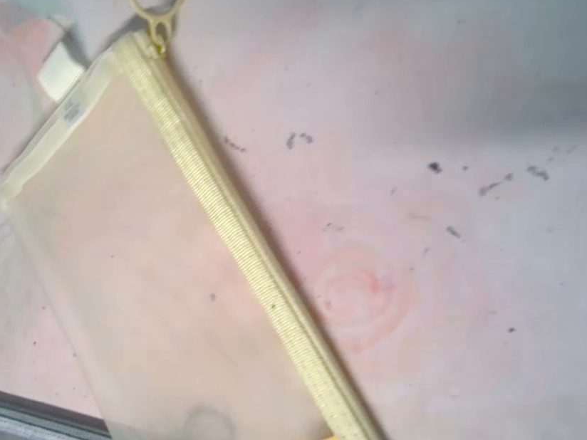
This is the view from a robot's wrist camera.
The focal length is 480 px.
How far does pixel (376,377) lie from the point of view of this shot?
18.5 centimetres
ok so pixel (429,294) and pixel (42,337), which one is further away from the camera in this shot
Pixel (42,337)
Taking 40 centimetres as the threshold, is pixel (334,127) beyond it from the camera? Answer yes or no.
No
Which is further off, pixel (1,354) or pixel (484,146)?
Pixel (1,354)
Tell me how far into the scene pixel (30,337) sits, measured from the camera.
24.2 centimetres
